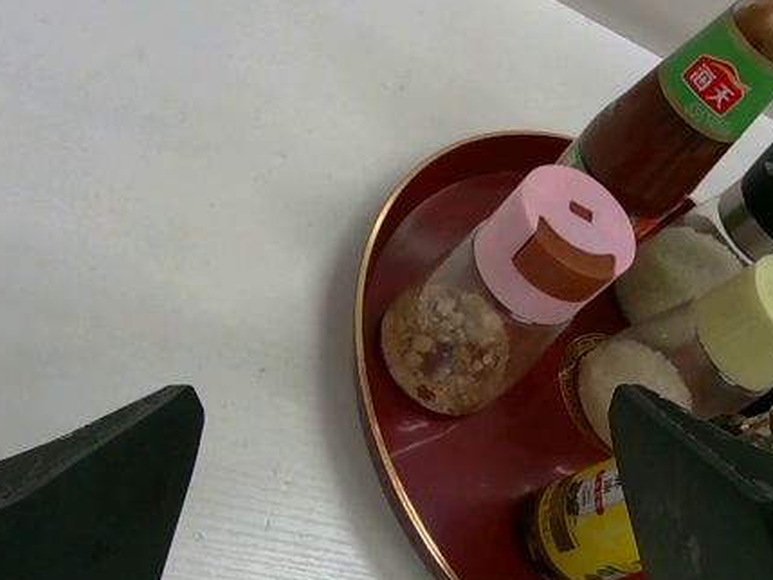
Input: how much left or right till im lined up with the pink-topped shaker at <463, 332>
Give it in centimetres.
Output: It comes to 2.0 cm right.
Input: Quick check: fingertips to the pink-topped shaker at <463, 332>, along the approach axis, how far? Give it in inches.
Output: Still 3.3 in.
